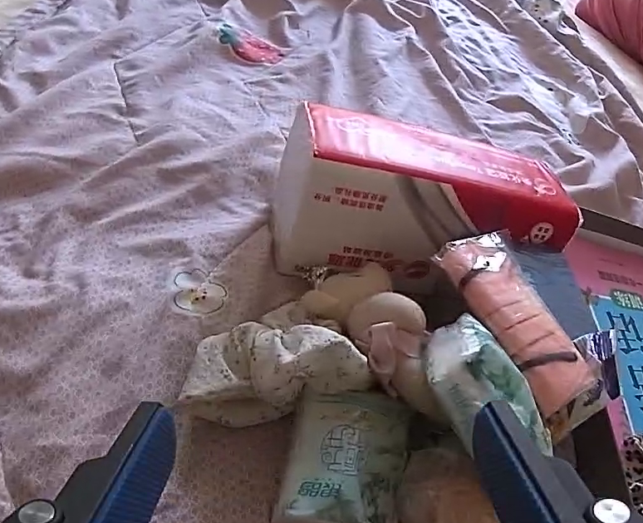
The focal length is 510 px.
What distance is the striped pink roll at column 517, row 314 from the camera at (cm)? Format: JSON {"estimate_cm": 22.2}
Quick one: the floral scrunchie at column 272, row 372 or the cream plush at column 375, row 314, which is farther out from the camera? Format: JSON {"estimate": "cream plush"}
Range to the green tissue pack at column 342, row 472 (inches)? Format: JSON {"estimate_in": 8.0}
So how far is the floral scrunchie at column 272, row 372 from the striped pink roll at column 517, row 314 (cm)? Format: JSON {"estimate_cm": 11.3}
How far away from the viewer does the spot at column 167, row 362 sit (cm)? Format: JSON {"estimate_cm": 23.7}
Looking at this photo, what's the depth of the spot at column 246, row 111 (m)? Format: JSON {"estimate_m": 0.401}
